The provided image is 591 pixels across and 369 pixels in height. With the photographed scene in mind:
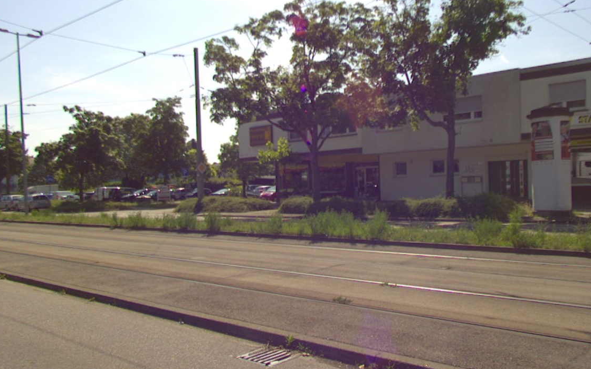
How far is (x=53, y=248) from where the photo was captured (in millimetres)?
15149

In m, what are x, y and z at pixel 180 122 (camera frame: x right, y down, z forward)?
(-11.00, -5.75, 50.89)

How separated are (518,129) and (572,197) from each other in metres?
8.06

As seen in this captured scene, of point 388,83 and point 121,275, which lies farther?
point 388,83

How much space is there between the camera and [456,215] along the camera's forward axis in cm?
2144

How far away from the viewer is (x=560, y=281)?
7418 millimetres

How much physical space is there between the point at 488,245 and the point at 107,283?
7.40 m

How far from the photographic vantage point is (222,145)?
2702 inches

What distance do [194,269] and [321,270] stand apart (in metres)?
2.46

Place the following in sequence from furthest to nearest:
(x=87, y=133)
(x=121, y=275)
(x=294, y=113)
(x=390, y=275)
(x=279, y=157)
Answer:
(x=87, y=133) → (x=279, y=157) → (x=294, y=113) → (x=121, y=275) → (x=390, y=275)

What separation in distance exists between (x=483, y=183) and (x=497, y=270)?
23.1m

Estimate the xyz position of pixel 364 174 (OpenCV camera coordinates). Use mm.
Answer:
(5657, -819, 42806)

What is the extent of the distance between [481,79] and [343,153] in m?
10.2

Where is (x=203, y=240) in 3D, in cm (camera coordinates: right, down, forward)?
(-275, 163, 1577)

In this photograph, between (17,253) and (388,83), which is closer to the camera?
(17,253)

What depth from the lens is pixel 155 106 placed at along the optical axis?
48.8 meters

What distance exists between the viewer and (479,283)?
7517mm

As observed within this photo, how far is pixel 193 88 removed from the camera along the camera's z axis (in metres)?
34.6

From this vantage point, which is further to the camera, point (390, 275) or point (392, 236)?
point (392, 236)

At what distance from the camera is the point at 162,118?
48.3 m

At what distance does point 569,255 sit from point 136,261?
8810 mm

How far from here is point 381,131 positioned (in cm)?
3304

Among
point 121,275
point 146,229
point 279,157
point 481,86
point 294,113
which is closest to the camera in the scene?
point 121,275
